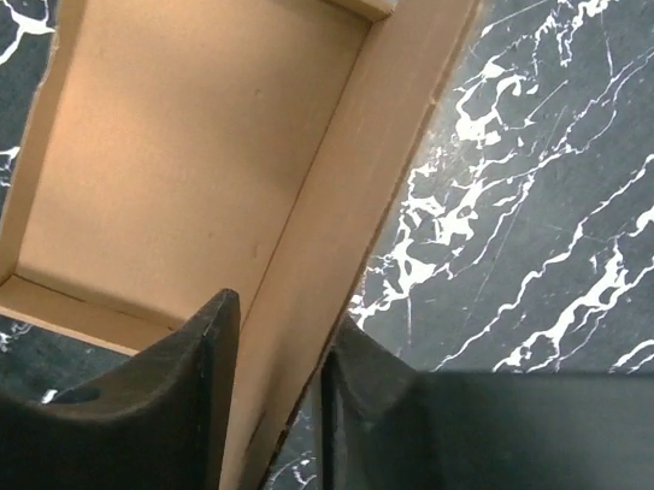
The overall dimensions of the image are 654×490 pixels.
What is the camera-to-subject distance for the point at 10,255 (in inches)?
10.18

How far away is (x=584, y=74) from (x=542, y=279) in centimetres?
11.4

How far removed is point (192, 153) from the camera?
0.859 ft

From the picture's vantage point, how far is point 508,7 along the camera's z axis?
25.5cm

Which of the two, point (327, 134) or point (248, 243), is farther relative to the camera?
point (248, 243)

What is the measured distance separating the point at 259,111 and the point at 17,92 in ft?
0.385

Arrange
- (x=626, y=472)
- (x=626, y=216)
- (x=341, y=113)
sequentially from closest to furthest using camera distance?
(x=626, y=472) < (x=341, y=113) < (x=626, y=216)

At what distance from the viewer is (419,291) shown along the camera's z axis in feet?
0.993

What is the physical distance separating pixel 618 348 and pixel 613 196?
0.327 ft

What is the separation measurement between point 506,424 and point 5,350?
324 millimetres

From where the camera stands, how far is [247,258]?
11.17 inches

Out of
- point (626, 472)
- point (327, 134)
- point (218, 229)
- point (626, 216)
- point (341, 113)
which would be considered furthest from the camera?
point (626, 216)

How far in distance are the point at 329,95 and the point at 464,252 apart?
115 mm

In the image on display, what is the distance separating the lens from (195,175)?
26.6cm

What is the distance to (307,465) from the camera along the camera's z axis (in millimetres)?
337

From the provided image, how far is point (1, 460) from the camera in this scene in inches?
1.37

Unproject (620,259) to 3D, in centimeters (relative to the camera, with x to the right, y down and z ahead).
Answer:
(16.9, 0.8, 31.0)

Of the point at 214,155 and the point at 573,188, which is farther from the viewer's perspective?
the point at 573,188

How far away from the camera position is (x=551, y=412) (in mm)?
33

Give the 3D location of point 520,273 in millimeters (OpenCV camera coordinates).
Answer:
(111, 16, 306)

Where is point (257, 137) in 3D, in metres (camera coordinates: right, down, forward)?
(-0.036, -0.054, 0.263)

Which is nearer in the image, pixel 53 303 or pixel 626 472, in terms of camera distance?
pixel 626 472

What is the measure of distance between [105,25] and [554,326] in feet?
0.971
